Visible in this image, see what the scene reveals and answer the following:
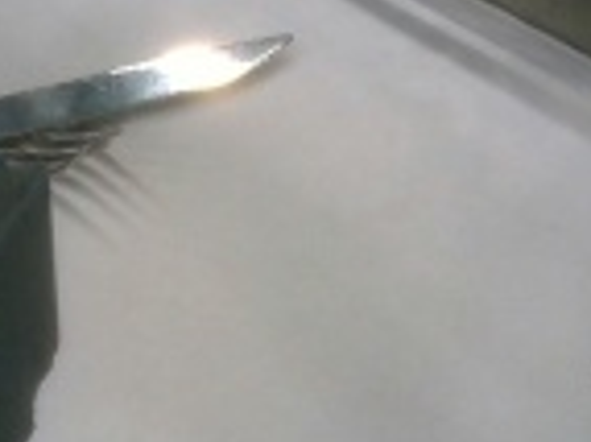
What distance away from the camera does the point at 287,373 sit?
0.204 meters

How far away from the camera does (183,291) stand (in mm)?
219

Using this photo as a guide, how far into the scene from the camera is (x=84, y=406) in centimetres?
20.3

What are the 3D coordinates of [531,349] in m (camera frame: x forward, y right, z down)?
(0.202, 0.051, 0.028)

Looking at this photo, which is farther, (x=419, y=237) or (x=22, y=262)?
(x=419, y=237)

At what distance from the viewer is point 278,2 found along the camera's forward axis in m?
0.280

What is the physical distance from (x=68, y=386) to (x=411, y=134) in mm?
109

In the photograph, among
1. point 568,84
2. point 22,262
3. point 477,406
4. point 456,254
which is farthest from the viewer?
point 568,84

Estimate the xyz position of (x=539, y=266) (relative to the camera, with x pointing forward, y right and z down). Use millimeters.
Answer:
(214, 57, 10)

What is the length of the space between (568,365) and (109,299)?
10.7 cm

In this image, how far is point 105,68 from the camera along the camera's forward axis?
269 mm

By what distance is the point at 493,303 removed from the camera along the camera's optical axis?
0.210 m

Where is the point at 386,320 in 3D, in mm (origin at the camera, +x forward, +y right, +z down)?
(210, 21, 23)

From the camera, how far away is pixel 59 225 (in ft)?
0.771

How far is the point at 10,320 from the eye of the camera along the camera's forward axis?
82mm

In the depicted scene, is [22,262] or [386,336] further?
[386,336]

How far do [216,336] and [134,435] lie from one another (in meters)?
0.029

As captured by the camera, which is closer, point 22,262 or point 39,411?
point 22,262

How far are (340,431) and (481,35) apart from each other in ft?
0.419

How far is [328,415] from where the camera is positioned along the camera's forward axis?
19.7cm

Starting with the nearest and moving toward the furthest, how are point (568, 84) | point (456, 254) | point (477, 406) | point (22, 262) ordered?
point (22, 262) → point (477, 406) → point (456, 254) → point (568, 84)

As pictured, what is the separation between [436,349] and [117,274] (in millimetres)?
79

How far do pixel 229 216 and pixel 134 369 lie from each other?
1.85 inches
